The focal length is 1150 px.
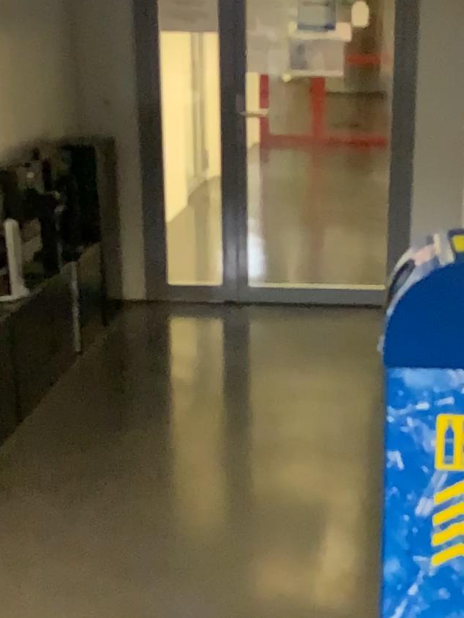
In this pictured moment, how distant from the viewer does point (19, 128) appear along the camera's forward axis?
5141 mm

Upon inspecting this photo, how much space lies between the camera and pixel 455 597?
2545 mm

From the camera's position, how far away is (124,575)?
10.9 feet

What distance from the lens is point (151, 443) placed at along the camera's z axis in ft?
14.3

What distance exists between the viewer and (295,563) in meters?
3.38
